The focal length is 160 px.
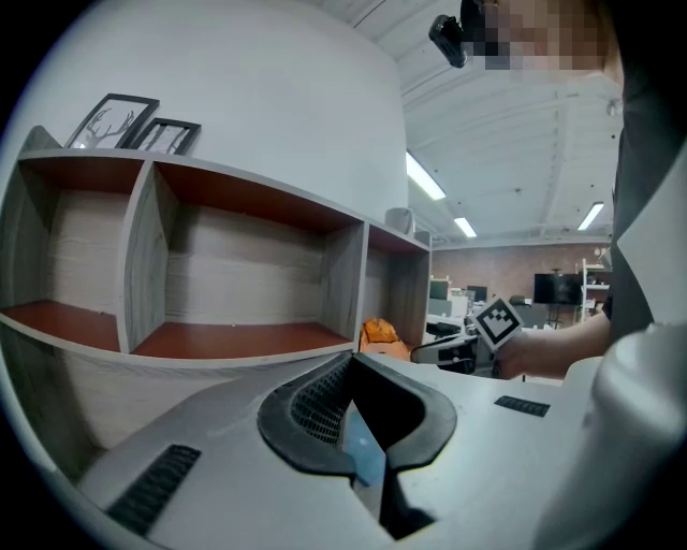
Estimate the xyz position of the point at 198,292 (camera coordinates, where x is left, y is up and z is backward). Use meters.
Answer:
(0.253, -0.031, -0.218)

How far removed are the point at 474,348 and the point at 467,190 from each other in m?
3.22

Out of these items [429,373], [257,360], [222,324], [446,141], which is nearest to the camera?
[429,373]

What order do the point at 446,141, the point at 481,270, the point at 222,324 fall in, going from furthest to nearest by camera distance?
the point at 481,270, the point at 446,141, the point at 222,324

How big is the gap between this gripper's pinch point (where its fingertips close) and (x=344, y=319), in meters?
0.17

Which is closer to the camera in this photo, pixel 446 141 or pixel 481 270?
pixel 446 141

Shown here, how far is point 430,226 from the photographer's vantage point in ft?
12.60

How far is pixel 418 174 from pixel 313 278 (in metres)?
1.93

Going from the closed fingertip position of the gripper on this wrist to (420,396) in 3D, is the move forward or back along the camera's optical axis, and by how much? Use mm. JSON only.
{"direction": "back", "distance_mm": 57}

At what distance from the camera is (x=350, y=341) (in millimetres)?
260

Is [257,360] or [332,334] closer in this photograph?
[257,360]

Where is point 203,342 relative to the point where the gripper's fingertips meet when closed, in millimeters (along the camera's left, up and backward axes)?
(199, -37, -55)

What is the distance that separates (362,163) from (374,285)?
1.217 feet

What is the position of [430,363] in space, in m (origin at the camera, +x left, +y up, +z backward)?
(-0.149, -0.159, -0.249)

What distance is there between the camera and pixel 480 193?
88.78 inches

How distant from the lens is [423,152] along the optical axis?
1.70 meters

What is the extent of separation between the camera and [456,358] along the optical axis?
224 millimetres

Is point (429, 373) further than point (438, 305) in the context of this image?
No

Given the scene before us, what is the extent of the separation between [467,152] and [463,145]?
0.14 m

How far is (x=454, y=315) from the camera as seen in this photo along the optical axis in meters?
2.05

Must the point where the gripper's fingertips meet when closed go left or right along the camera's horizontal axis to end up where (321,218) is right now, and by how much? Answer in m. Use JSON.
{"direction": "left", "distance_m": 0.052}

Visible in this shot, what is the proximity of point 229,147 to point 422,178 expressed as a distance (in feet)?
6.68

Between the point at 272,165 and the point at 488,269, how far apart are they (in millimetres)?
5136

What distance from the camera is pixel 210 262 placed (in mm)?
231

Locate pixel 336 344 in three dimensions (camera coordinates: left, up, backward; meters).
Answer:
(0.017, -0.109, -0.242)

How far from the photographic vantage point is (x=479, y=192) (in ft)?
7.33

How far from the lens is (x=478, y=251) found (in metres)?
3.79
